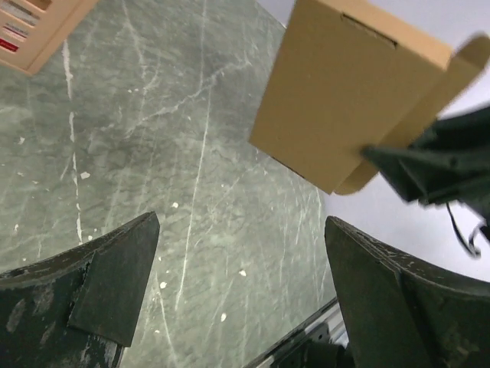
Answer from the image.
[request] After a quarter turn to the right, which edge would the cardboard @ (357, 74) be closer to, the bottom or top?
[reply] Bottom
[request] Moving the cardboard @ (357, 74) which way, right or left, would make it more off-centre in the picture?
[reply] Right
